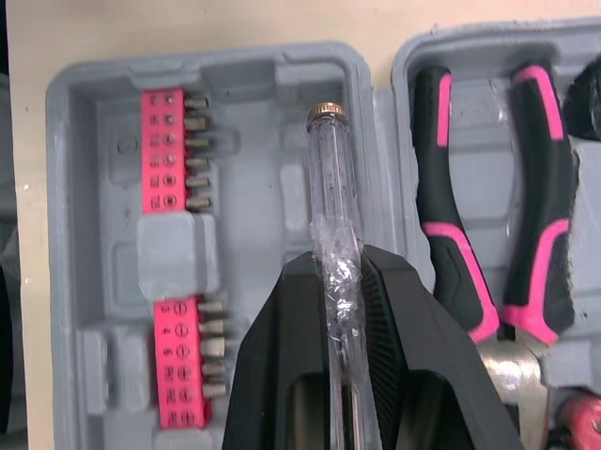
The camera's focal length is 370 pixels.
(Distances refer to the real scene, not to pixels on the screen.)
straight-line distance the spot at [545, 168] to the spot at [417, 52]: 2.5in
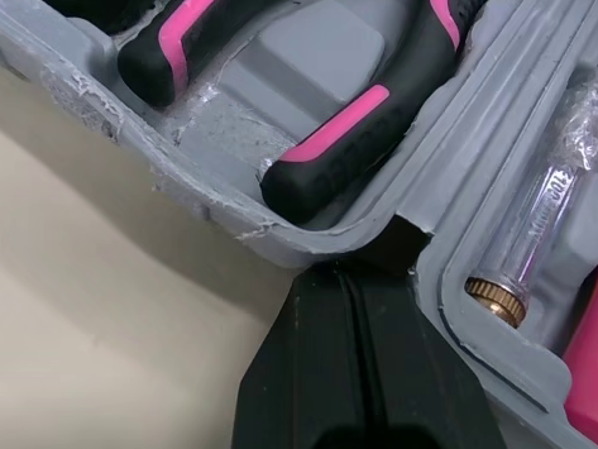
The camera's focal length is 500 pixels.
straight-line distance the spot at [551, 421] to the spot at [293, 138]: 2.7in
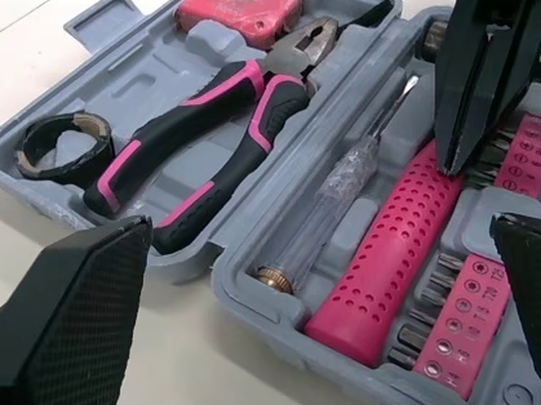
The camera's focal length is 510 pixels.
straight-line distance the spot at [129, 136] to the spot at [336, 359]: 5.4in
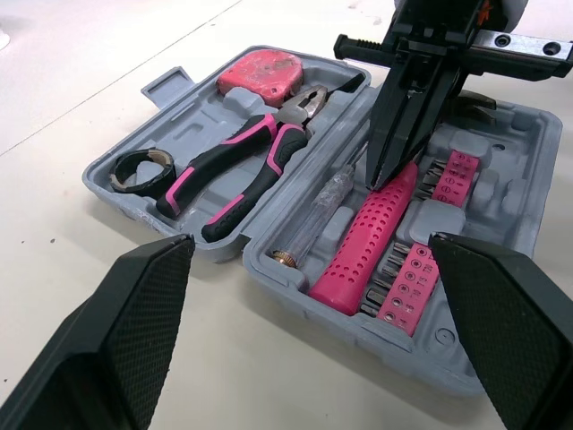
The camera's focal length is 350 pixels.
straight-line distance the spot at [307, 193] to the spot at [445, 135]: 4.0in
